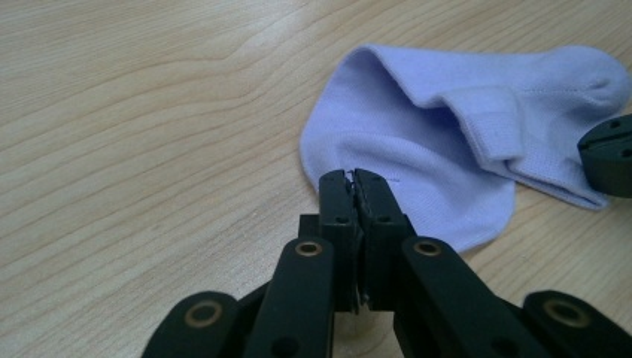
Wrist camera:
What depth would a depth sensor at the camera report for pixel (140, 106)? approx. 13.0 cm
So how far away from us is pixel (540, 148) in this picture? approx. 12.6 cm
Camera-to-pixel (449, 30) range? approx. 16.6 cm
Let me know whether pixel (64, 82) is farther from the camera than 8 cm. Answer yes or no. yes
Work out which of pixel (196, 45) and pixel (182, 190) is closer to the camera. pixel (182, 190)
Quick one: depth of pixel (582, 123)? approx. 13.4 cm
